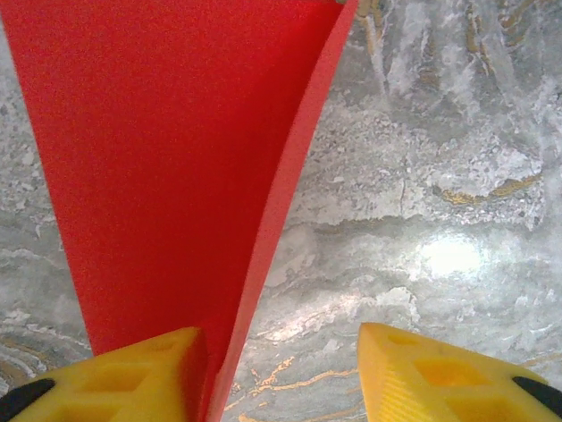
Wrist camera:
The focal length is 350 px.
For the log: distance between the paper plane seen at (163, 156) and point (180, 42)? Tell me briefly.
~3.1 centimeters
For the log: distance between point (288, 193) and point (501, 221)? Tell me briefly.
~7.7 centimeters
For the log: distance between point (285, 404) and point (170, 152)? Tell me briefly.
~9.6 centimeters
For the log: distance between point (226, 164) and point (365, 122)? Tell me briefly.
~4.5 centimeters
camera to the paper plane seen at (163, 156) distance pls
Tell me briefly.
Roughly 10.0 centimeters from the viewpoint.
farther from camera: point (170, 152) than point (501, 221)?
No
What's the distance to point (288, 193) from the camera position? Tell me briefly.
Roughly 10.8 centimeters from the viewpoint.
